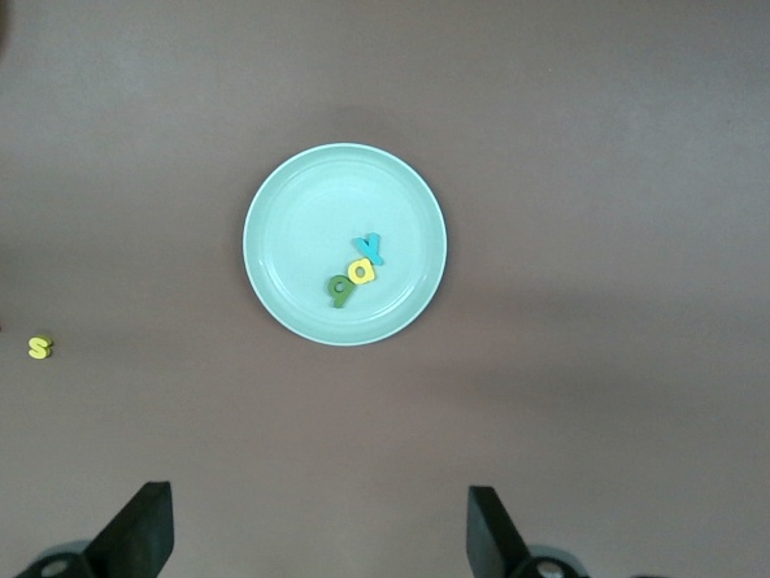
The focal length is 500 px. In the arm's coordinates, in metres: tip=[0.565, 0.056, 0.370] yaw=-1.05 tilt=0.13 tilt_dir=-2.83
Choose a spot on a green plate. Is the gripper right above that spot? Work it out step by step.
Green plate: at (291, 195)
Going straight down, the gripper lands at: (353, 285)
Error right in the picture: about -0.059 m
Error up in the picture: about 0.092 m
Picture right, in the arm's axes = (cos(yaw), sin(yaw)) = (cos(-1.05), sin(-1.05)) = (0.498, -0.867)
Picture up, in the arm's axes = (-sin(yaw), cos(yaw)) = (0.867, 0.498)
Move = error right * picture right + error up * picture up = -0.059 * (0.498, -0.867) + 0.092 * (0.867, 0.498) = (0.050, 0.097) m
Target = tip + move = (0.565, 0.056) + (0.050, 0.097) = (0.615, 0.153) m
Distance to move = sqrt(0.050^2 + 0.097^2) = 0.109 m
Lined up (within 0.02 m)? 0.109 >= 0.02, so no
